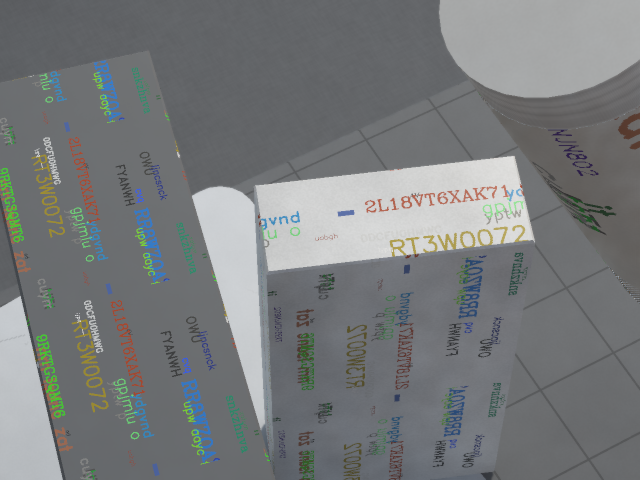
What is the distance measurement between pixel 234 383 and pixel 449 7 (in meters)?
0.129

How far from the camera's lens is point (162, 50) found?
194.2 cm

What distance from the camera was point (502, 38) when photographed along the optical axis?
45.4 cm

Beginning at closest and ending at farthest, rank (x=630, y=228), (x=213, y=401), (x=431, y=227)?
(x=630, y=228), (x=213, y=401), (x=431, y=227)

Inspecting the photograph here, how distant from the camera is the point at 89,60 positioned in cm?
193.5

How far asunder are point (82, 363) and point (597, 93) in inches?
6.88

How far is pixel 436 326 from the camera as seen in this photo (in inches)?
28.00

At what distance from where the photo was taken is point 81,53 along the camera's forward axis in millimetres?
1940

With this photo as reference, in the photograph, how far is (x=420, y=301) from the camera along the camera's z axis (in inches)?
27.33

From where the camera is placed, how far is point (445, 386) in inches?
29.63

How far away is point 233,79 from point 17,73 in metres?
0.216

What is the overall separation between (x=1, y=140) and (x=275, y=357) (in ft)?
0.574

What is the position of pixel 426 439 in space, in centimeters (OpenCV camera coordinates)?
(4.4, 8.2, 79.0)

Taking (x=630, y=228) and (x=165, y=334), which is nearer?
(x=630, y=228)

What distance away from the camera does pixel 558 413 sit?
0.842 metres

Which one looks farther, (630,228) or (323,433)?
(323,433)

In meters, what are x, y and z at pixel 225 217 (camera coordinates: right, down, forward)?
(-0.044, -0.010, 0.896)

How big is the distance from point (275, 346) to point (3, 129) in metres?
0.167

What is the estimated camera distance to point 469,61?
455mm

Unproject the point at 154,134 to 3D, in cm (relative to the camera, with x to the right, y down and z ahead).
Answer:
(-5.0, -3.2, 57.7)

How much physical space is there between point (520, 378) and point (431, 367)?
0.123 m

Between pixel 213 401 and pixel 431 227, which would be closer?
pixel 213 401

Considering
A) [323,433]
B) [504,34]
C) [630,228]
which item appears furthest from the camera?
[323,433]
